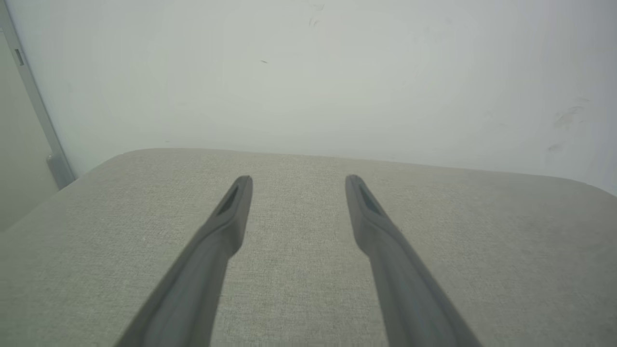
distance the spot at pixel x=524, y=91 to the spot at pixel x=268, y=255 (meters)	0.760
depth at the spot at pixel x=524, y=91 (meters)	0.602
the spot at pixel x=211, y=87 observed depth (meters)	0.603
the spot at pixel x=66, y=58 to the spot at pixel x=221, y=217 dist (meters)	0.819
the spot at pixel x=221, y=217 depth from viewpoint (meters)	0.080
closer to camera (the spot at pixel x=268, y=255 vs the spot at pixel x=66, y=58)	spot at pixel x=268, y=255
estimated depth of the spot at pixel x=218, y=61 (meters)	0.573
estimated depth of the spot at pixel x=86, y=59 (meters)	0.572
